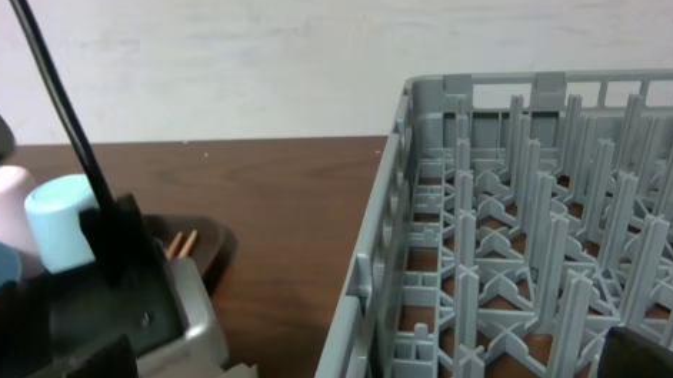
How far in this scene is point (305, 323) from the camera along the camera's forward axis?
1.101 ft

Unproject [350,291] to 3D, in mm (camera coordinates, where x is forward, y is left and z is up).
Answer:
(204, -7, -45)

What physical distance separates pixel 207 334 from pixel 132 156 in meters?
0.526

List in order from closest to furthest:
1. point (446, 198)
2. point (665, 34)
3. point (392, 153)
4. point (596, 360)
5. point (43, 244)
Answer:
point (596, 360) < point (392, 153) < point (43, 244) < point (446, 198) < point (665, 34)

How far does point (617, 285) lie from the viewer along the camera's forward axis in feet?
1.012

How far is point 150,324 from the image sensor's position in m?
0.164

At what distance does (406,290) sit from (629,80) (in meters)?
0.330

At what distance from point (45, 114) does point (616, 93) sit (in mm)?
759

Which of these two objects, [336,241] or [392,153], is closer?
[392,153]

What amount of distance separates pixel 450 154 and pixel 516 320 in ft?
0.816

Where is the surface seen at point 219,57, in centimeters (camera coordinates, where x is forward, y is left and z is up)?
(60.5, 14.9, 16.8)

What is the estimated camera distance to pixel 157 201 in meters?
0.523

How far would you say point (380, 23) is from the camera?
1.792ft

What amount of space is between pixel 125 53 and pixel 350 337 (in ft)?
1.891

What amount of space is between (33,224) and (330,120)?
14.27 inches

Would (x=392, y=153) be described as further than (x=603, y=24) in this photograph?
No

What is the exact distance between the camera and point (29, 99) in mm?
684

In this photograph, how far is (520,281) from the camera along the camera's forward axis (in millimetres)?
331

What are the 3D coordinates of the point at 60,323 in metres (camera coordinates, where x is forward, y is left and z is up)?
(0.173, 0.100, -0.049)

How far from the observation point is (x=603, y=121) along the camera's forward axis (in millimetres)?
442

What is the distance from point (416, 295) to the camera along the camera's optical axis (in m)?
0.325

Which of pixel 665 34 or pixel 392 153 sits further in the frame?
pixel 665 34

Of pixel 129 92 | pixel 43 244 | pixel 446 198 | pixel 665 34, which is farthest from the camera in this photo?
pixel 129 92
